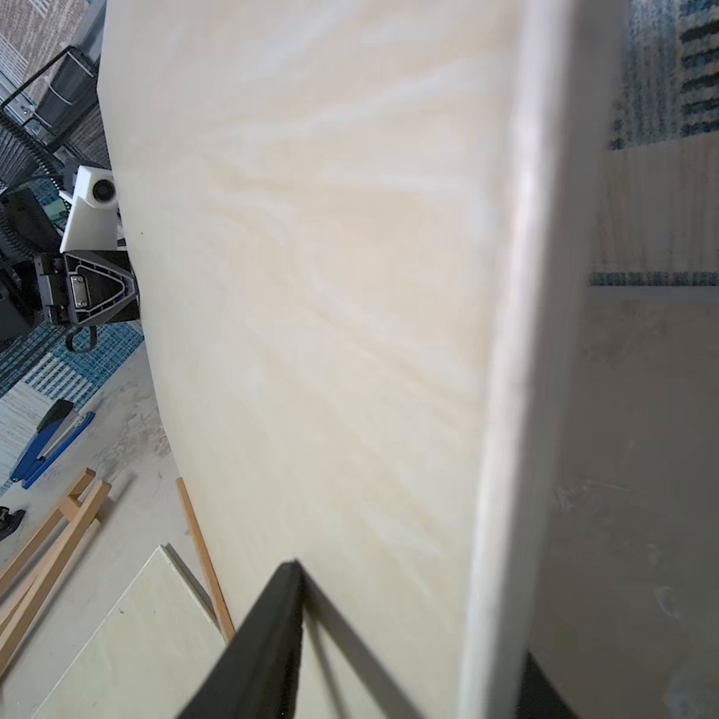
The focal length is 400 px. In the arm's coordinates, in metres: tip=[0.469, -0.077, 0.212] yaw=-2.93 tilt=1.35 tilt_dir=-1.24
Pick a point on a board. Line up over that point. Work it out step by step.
Board: at (335, 311)
Spot straight below the gripper: (376, 586)
Offset right in the picture ≈ 0.026 m (measured in the arm's xy plane; from this camera angle, the point appears left of the landing spot)
Offset up in the picture ≈ 0.007 m
Picture right, in the arm's axes = (cos(yaw), sin(yaw)) = (cos(-2.93), sin(-2.93)) = (-0.978, -0.210)
Picture up, in the arm's axes = (-sin(yaw), cos(yaw)) = (0.210, -0.978)
Move = offset right × picture right + offset up × picture up = 0.026 × (-0.978, -0.210) + 0.007 × (0.210, -0.978) = (-0.024, -0.012) m
Target = tip + move = (0.469, -0.077) + (-0.024, -0.012) = (0.445, -0.089) m
Length of the move = √((-0.024)² + (-0.012)²) = 0.027 m
Lined up to begin with (within 0.02 m)? 0.027 ≥ 0.02, so no
